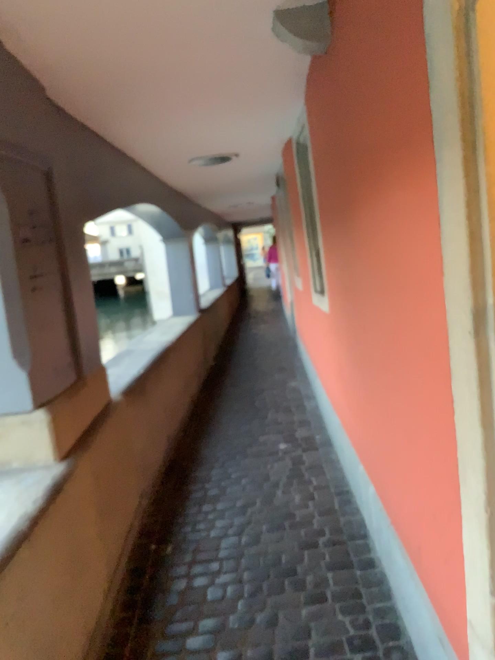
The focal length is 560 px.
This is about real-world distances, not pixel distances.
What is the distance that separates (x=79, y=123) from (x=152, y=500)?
203 cm

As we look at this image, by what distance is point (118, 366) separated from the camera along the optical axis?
3508 millimetres

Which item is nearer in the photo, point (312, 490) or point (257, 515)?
point (257, 515)

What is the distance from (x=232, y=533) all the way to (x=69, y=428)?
0.98 metres

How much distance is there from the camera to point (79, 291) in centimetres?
259

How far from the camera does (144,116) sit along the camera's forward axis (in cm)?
276

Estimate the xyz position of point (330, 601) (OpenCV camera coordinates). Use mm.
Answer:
(313, 1039, 2076)

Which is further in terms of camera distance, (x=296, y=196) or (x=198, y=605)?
(x=296, y=196)

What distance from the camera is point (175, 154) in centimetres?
382

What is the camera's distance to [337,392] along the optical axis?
3.02 metres

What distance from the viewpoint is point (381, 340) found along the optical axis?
173cm

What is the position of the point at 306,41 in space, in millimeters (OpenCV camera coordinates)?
(209, -975, 1923)

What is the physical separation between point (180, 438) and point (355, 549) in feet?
6.55

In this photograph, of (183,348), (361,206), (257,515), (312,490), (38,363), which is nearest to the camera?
(361,206)

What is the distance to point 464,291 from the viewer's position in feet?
3.24

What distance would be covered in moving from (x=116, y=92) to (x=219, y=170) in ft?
7.44

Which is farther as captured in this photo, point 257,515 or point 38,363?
point 257,515

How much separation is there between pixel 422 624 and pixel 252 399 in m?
3.27

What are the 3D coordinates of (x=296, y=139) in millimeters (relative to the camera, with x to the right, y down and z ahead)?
(328, -1199, 3627)

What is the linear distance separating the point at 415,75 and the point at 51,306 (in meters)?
1.62

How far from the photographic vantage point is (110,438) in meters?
2.56

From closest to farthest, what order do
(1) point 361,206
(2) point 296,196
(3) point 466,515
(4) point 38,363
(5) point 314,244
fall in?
1. (3) point 466,515
2. (1) point 361,206
3. (4) point 38,363
4. (5) point 314,244
5. (2) point 296,196

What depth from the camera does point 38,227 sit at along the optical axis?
2.13 metres
